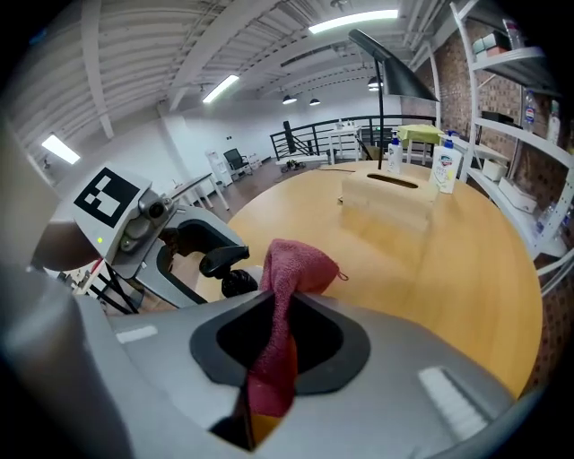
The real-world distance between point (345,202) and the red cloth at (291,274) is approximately 34 centimetres.
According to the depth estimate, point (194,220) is 15 centimetres from the camera.
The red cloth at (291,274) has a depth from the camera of 11 centimetres.
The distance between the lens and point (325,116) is 418 centimetres.
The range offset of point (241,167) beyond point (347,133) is 178 centimetres.
